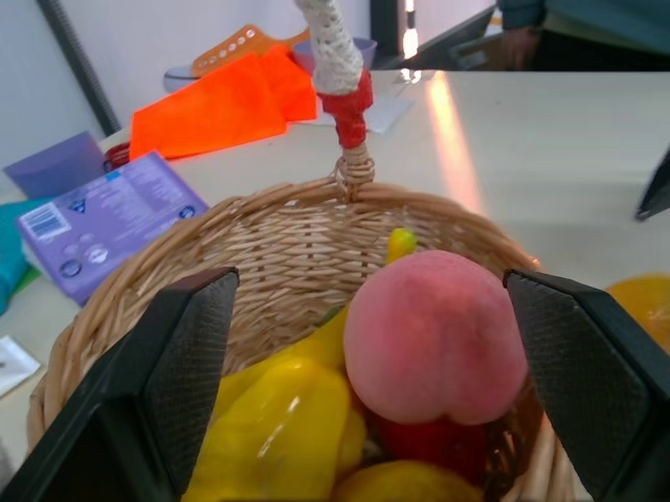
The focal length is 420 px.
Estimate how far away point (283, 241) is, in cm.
24.4
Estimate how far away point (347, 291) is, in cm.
25.5
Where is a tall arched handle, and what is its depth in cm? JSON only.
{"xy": [338, 63], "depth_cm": 17.4}
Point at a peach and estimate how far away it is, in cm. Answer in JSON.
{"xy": [434, 338], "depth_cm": 13.6}
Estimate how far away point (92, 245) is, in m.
0.321
